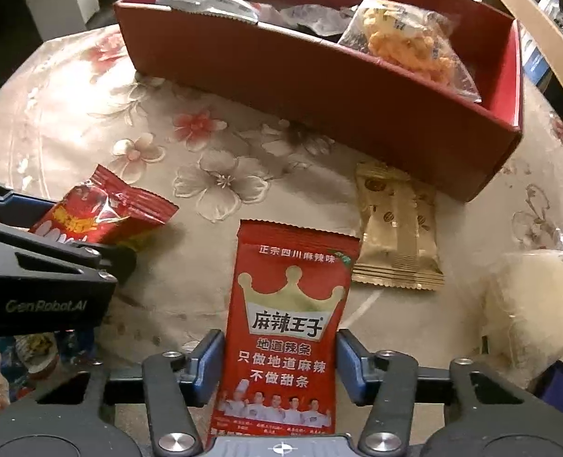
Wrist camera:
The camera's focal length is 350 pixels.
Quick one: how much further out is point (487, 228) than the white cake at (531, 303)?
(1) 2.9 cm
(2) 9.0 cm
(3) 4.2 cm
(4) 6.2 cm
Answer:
4
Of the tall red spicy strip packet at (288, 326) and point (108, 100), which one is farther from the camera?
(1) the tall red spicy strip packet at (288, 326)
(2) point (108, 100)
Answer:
2
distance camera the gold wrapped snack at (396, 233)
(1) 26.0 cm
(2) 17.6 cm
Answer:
2
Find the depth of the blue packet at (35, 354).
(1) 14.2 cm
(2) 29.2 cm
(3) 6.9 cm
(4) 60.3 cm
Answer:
1
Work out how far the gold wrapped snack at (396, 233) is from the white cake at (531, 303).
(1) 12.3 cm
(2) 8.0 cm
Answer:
2
